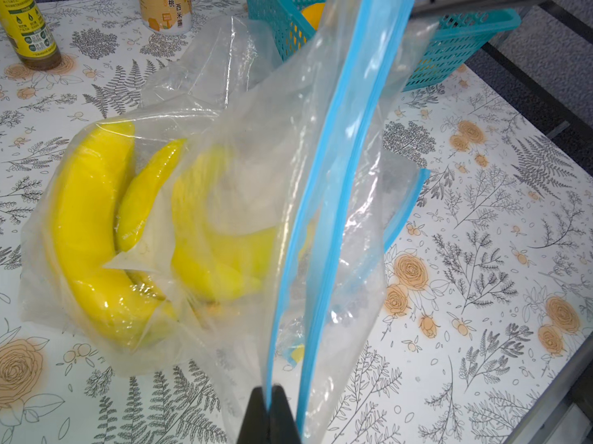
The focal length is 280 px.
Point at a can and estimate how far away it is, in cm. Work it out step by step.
Pixel: (159, 21)
Edges: (142, 17), (191, 17)
Size in pixels = 191 - 142 = 49 px
Real size ≈ 6.9 cm
Depth = focal length * real size / size in pixels = 280 * 6.9 / 49 = 39.4 cm
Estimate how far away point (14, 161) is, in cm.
27.8
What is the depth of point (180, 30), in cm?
40.6
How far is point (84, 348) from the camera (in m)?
0.22
